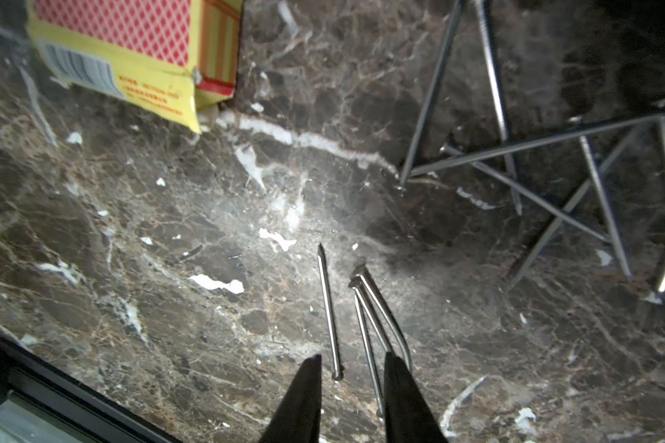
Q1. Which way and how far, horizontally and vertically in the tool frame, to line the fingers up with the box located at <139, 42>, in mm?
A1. Left: 72mm, up: 99mm

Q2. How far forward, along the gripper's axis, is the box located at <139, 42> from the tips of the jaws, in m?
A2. 0.040m

